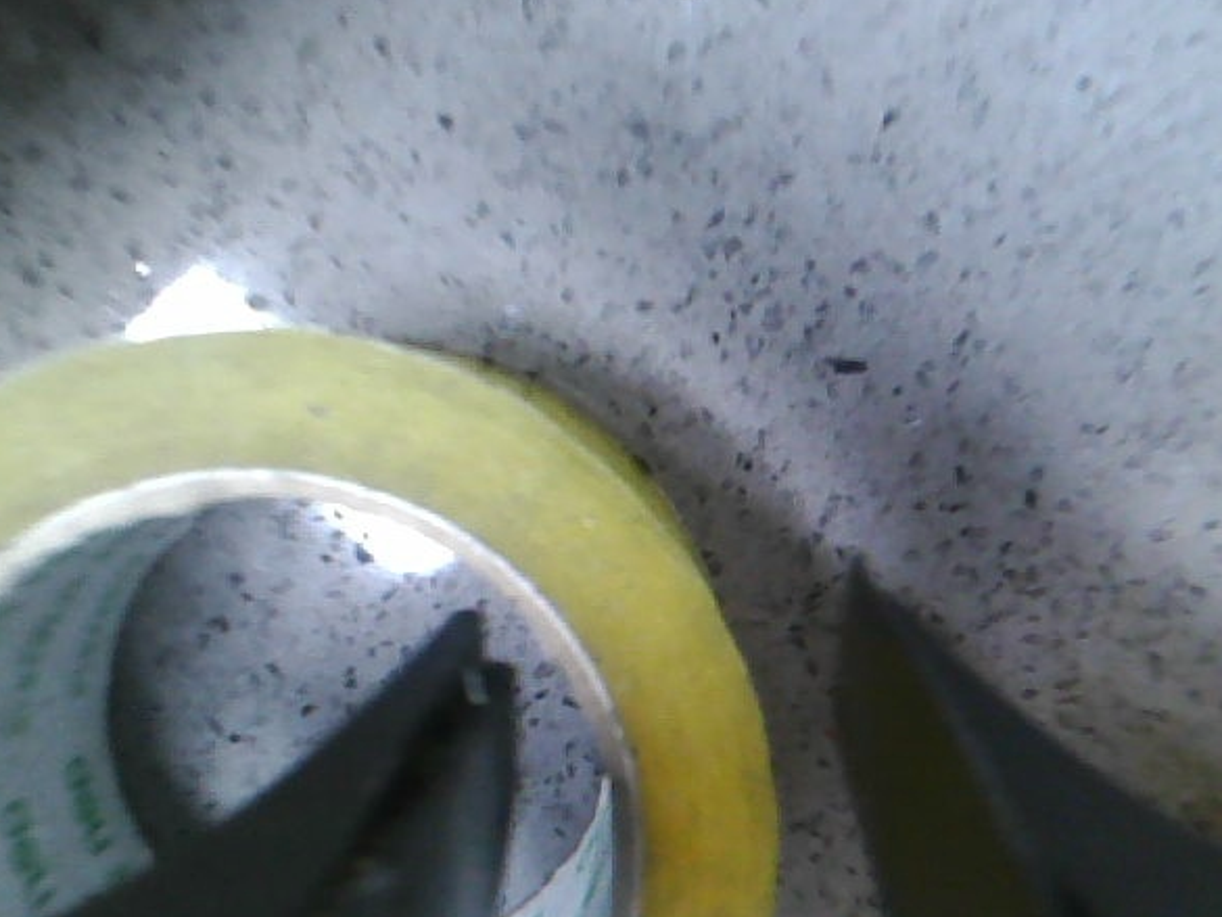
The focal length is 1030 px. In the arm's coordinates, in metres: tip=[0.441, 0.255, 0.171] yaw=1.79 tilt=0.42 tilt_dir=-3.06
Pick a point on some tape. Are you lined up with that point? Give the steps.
Tape: at (452, 437)
Going straight down, the gripper lands at: (677, 679)
Gap right in the image ≈ -0.024 m
Gap up in the image ≈ 0.028 m
Image right, in the arm's axes = (cos(yaw), sin(yaw)) = (cos(1.79), sin(1.79)) = (-0.217, 0.976)
Image up, in the arm's axes = (-sin(yaw), cos(yaw)) = (-0.976, -0.217)
Move = gap right × image right + gap up × image up = -0.024 × (-0.217, 0.976) + 0.028 × (-0.976, -0.217) = (-0.022, -0.029) m
New position = tip + move = (0.441, 0.255) + (-0.022, -0.029) = (0.419, 0.226) m
Length of the move = √((-0.022)² + (-0.029)²) = 0.036 m
Lined up (within 0.02 m)? 0.036 ≥ 0.02, so no
